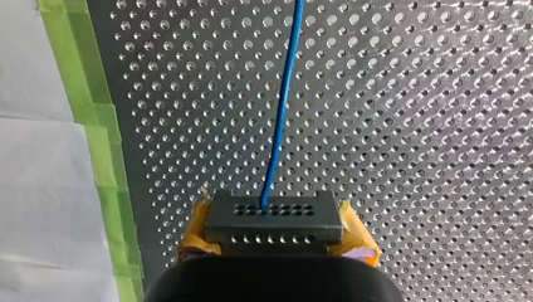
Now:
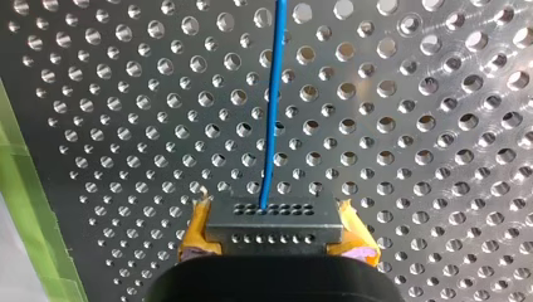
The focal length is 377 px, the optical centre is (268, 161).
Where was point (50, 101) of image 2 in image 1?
[150, 165]
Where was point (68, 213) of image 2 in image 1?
[145, 224]
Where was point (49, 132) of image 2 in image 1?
[144, 181]
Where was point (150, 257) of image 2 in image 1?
hidden
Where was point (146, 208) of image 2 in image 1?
hidden
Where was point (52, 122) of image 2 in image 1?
[147, 175]
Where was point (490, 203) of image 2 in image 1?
[373, 223]
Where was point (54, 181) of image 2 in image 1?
[140, 206]
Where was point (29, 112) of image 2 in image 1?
[134, 170]
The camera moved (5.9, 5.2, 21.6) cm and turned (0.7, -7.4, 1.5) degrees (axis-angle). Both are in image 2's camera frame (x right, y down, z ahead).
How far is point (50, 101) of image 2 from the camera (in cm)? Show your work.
In image 1: (150, 165)
Lens distortion: small
Without the rotation = (150, 165) rotated by (-0.7, 7.4, -1.5) degrees = (202, 172)
Parallax in x = 202 - 50 = 152 px
Pixels from centre = 202 - 268 = -66 px
Depth = (focal length * move right - pixels from centre * move ahead) / parallax = (377 * 5.9 - (-66) * 21.6) / 152 = (2224.3 - (-1425.6)) / 152 = 3649.9 / 152 = 24.0 cm
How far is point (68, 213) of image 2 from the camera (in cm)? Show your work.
In image 1: (145, 224)
Lens distortion: small
Without the rotation = (145, 224) rotated by (-0.7, 7.4, -1.5) degrees = (198, 229)
Parallax in x = 198 - 68 = 130 px
Pixels from centre = 198 - 268 = -70 px
Depth = (focal length * move right - pixels from centre * move ahead) / parallax = (377 * 5.9 - (-70) * 21.6) / 130 = (2224.3 - (-1512)) / 130 = 3736.3 / 130 = 28.7 cm
